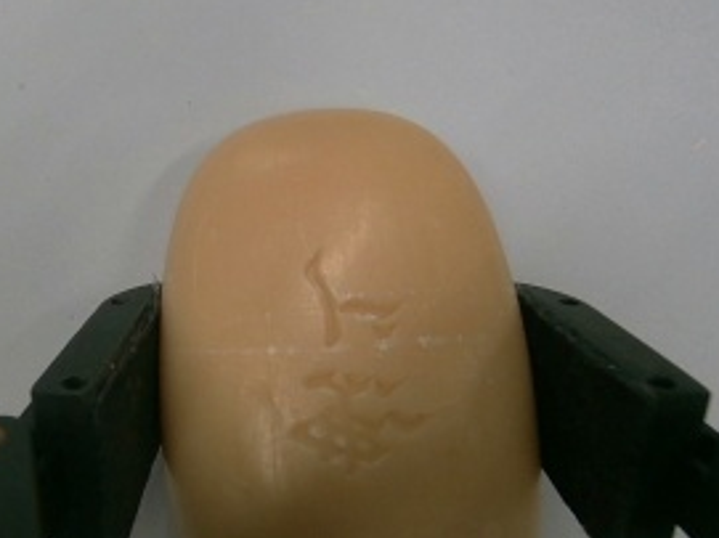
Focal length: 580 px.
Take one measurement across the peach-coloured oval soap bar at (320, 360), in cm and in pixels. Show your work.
True size ≈ 5.1 cm
Opposite edges: (163, 360), (526, 360)
Size in the image = 526 - 163 = 363 px
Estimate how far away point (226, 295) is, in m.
0.08
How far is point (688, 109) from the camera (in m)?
0.12
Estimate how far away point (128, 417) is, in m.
0.07
